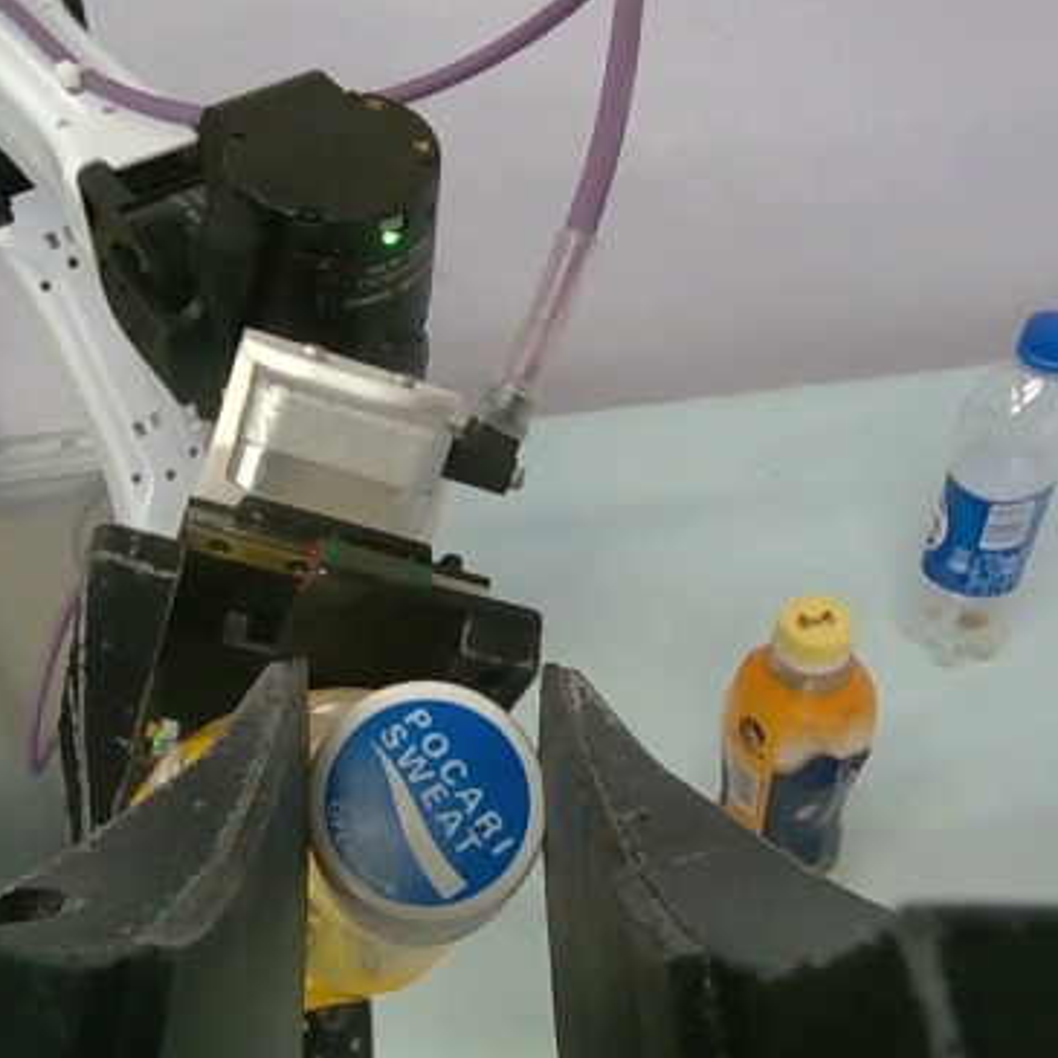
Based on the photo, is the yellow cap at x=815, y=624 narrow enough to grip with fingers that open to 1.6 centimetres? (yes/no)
no
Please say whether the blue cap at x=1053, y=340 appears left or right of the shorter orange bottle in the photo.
right
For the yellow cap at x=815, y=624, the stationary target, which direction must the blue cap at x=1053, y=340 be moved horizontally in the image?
left
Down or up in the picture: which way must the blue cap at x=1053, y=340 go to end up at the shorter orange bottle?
down
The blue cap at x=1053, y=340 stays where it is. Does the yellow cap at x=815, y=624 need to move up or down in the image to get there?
up
